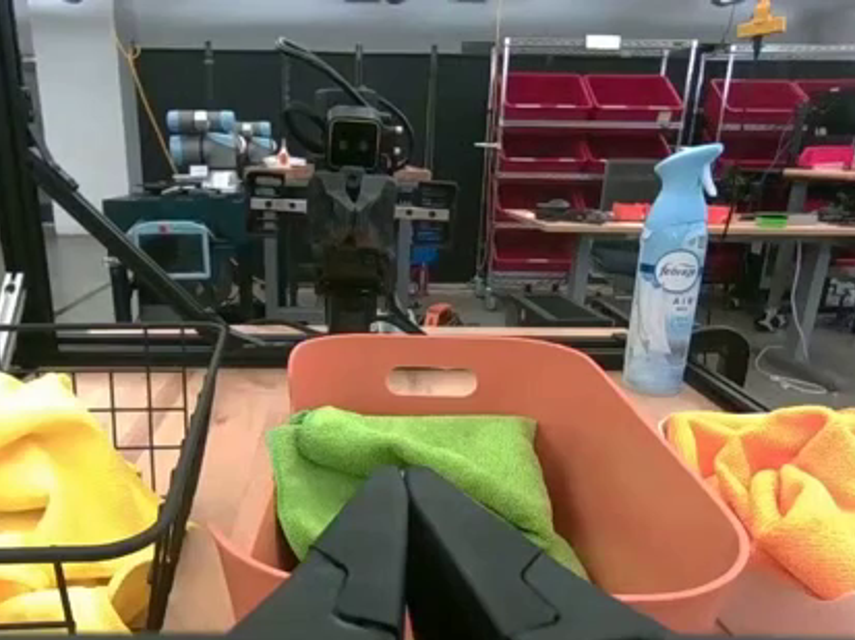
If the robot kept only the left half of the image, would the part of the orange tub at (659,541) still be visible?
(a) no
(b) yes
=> a
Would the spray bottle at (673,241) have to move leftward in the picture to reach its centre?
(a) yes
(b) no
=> a
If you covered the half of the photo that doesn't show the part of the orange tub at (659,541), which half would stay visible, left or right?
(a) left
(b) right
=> b
